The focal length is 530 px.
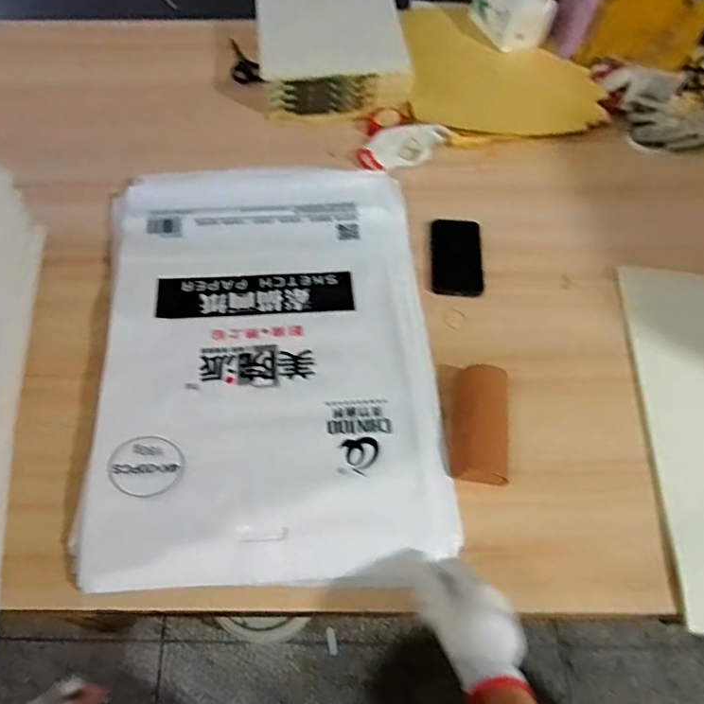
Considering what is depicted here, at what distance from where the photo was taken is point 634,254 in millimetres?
948

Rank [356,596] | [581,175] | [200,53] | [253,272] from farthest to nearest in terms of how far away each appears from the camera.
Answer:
[200,53]
[581,175]
[253,272]
[356,596]

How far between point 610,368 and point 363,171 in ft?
1.593

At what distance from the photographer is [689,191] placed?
995mm

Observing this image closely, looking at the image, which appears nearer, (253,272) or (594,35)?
(253,272)

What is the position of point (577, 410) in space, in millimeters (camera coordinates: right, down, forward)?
(289, 82, 735)

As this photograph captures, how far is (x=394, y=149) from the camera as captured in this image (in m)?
0.977

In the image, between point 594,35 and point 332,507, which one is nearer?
point 332,507

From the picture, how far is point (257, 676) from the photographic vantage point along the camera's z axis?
1.170 meters

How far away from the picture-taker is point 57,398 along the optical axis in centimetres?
65.4

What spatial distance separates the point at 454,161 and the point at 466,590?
0.743m

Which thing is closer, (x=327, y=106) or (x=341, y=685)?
(x=327, y=106)

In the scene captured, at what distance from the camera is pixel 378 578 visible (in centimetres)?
55.1

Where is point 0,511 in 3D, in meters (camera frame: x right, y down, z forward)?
(-0.405, 0.183, 0.545)

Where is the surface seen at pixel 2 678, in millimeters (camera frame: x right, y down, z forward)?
(-836, 781, 1084)

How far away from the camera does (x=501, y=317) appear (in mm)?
812

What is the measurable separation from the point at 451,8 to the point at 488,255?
642mm

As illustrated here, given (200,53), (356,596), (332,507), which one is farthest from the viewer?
(200,53)

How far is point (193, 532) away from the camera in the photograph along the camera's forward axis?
0.572 metres

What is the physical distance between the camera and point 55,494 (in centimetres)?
58.9

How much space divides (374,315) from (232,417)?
0.248 m

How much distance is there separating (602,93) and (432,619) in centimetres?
94.6

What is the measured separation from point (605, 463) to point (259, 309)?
48.9cm
